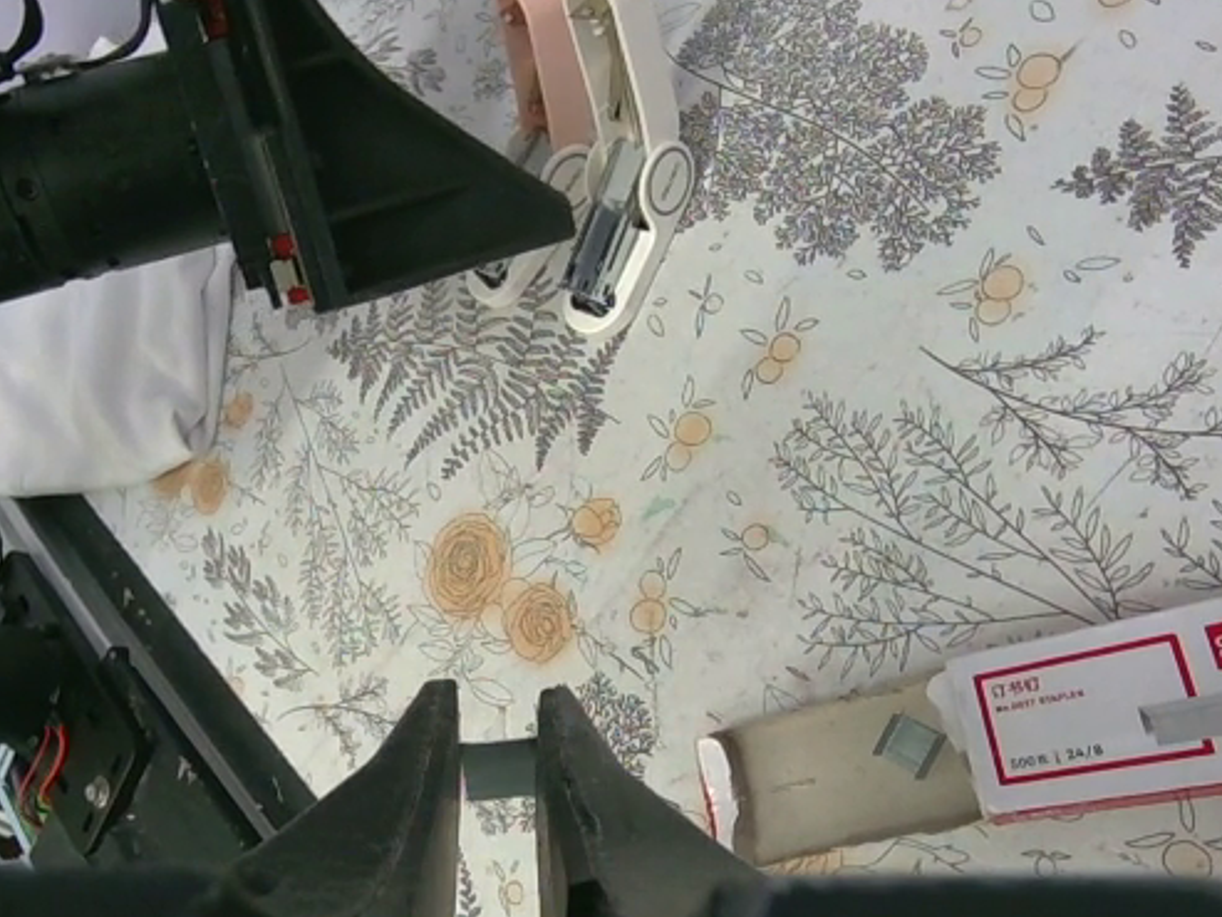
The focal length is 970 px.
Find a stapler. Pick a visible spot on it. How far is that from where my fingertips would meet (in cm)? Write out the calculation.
Where the fingertips would meet: pixel (500, 710), depth ~ 14.9 cm
Stapler: pixel (640, 167), depth ~ 30.9 cm
Ahead = object depth - fingertip depth = 30.9 - 14.9 = 16.0 cm
Right of the fingertips ~ 4.4 cm
Down from the fingertips ~ -15.3 cm
Total distance = sqrt(ahead**2 + right**2 + down**2) = sqrt(16.0**2 + 4.4**2 + (-15.3)**2) = 22.6 cm
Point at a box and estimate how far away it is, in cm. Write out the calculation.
Location: (1049, 715)
Edges: (1103, 626), (1138, 801)
Size in pixels = sqrt((1138 - 1103)**2 + (801 - 626)**2) = 178 px
True size ~ 3.9 cm
Distance = focal length * true size / size in pixels = 970 * 3.9 / 178 = 21.3 cm
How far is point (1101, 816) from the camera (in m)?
0.223
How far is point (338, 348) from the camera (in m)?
0.426
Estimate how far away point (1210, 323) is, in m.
0.226
